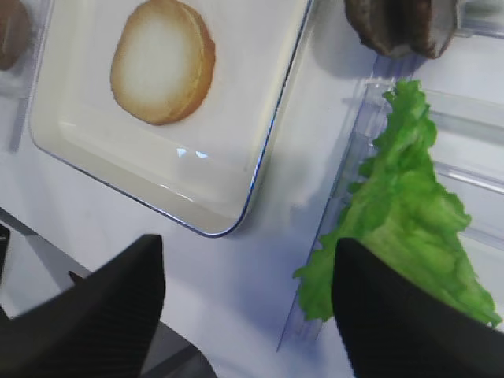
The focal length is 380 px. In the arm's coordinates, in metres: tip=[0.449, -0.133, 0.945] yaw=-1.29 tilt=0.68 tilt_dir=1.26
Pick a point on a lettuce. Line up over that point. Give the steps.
Lettuce: pixel (402, 213)
Where the gripper would land: (338, 227)
Gap right in the picture: about 0.033 m
Gap up in the picture: about 0.011 m
Picture right, in the arm's axes = (cos(yaw), sin(yaw)) = (cos(-1.29), sin(-1.29)) = (0.277, -0.961)
Picture up, in the arm's axes = (-sin(yaw), cos(yaw)) = (0.961, 0.277)
Move = gap right * picture right + gap up * picture up = 0.033 * (0.277, -0.961) + 0.011 * (0.961, 0.277) = (0.020, -0.029) m
Goal = tip + move = (0.449, -0.133) + (0.020, -0.029) = (0.469, -0.162) m
Distance to move = sqrt(0.020^2 + (-0.029)^2) = 0.035 m
Lined up to begin with (within 0.02 m)? 0.035 >= 0.02, so no
